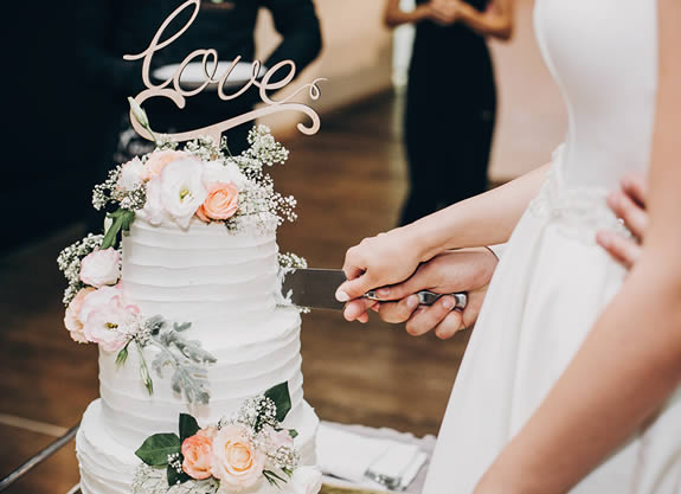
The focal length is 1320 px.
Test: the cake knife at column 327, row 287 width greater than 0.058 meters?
No.
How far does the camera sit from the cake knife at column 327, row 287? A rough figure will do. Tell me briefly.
1.4 meters from the camera.
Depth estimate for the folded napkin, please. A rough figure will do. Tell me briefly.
Close to 1.6 meters.
